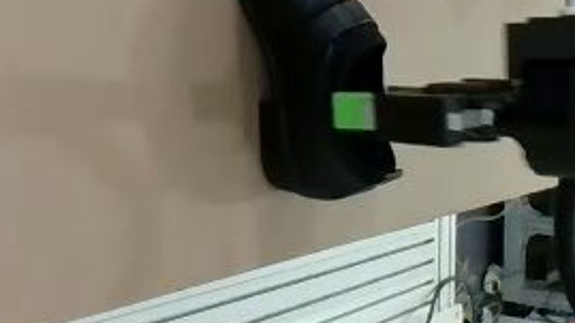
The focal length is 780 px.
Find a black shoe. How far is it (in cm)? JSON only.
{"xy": [321, 43], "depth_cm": 52.8}
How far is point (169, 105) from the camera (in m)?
0.522
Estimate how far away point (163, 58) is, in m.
0.513
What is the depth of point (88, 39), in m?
0.463
